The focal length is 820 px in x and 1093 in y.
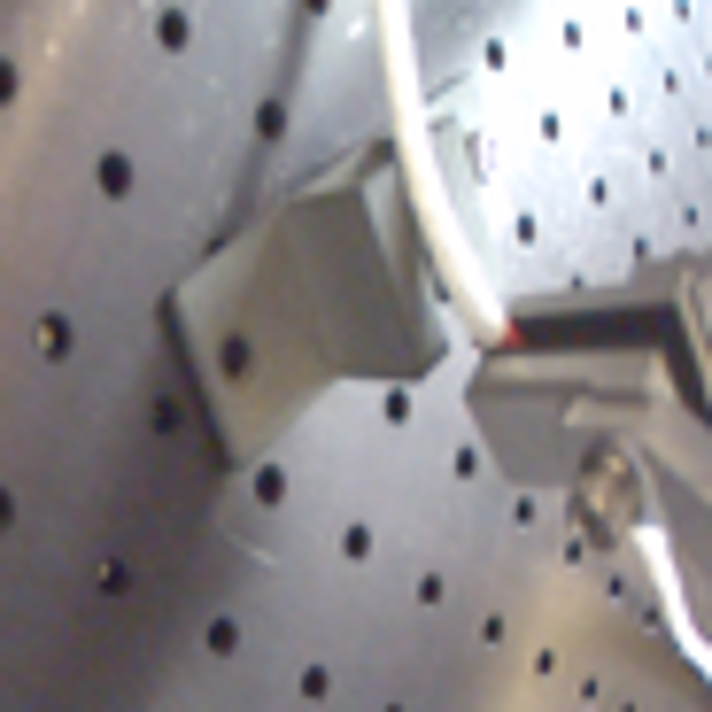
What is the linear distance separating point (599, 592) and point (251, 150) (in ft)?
0.468

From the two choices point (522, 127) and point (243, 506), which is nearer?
point (243, 506)

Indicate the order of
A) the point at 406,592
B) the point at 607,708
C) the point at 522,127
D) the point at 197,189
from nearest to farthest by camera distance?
1. the point at 197,189
2. the point at 406,592
3. the point at 522,127
4. the point at 607,708

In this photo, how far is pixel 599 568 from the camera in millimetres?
228

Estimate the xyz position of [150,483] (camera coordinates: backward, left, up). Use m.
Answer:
(-0.143, 0.037, -0.017)

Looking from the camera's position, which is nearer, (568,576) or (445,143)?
(445,143)

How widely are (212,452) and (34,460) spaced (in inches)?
1.36

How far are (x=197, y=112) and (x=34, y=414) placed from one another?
5.2 cm

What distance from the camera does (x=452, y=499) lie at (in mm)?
190

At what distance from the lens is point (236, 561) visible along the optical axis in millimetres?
154

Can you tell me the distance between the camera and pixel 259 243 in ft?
0.500

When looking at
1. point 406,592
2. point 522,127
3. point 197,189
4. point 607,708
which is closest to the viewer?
point 197,189

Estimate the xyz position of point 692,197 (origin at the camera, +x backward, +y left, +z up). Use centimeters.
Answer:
(-26.0, -11.4, 4.1)

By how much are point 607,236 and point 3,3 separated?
0.169 meters

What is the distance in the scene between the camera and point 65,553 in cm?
13.3

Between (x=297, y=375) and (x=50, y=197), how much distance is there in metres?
0.054

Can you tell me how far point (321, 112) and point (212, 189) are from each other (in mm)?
29

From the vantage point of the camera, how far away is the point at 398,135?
14.1 centimetres

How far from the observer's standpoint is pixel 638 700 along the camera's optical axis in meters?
0.244

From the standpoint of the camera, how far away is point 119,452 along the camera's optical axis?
0.140m

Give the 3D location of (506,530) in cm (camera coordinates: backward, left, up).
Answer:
(-20.2, -3.8, -3.3)

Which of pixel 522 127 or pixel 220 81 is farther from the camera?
pixel 522 127

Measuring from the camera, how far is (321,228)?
149 mm
